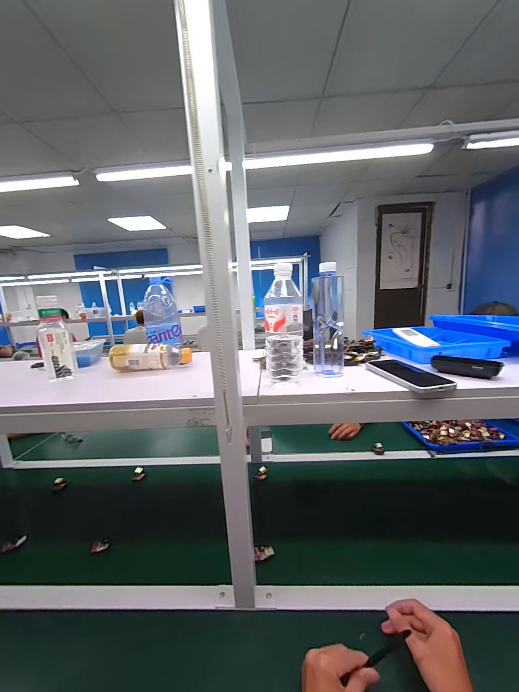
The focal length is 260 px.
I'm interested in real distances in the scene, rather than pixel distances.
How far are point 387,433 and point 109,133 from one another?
251.6 centimetres

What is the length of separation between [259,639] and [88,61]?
7.328 ft

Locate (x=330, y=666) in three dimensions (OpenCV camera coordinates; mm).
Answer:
(98, 440, 351)

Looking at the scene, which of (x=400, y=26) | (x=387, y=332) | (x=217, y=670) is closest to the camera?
(x=217, y=670)

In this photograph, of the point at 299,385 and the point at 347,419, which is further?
the point at 347,419

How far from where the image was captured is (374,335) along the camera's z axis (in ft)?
2.44

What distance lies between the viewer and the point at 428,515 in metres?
1.19

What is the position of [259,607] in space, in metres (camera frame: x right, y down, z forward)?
(0.000, 0.498, 0.488)

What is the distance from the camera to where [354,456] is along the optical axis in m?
0.93

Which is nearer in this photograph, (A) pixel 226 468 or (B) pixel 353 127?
(A) pixel 226 468

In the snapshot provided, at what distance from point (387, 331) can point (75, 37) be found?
74.58 inches

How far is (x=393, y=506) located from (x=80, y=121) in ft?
9.46

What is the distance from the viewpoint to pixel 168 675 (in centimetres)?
41.7

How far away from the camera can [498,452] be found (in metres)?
0.91

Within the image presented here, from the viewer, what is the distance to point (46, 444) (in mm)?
1101

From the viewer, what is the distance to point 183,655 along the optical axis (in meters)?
0.44

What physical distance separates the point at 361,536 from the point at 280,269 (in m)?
1.36

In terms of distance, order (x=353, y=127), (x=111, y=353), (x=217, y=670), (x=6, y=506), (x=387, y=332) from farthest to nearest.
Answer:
(x=353, y=127) → (x=6, y=506) → (x=387, y=332) → (x=111, y=353) → (x=217, y=670)

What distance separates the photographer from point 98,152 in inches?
71.23

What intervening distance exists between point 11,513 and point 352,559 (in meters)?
1.18

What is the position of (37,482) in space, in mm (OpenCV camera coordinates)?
(-866, 530, 997)

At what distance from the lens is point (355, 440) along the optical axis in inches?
40.38

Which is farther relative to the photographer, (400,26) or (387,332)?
(400,26)
